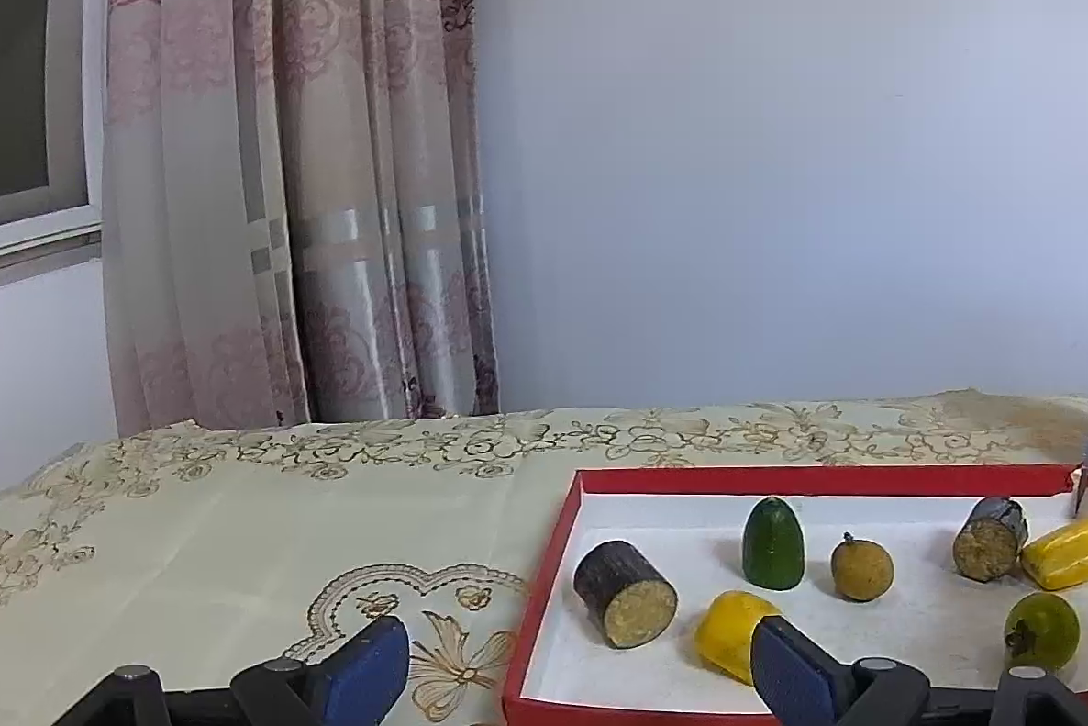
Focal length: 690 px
How long is the green avocado-shaped fruit @ (772,550), measured along its longest visible side?
0.043m.
Which sits in front relative to the camera, the yellow fruit @ (722,637) or the green avocado-shaped fruit @ (772,550)?
The yellow fruit.
What's the depth to the yellow chunk @ (1069,554)?
0.279m.
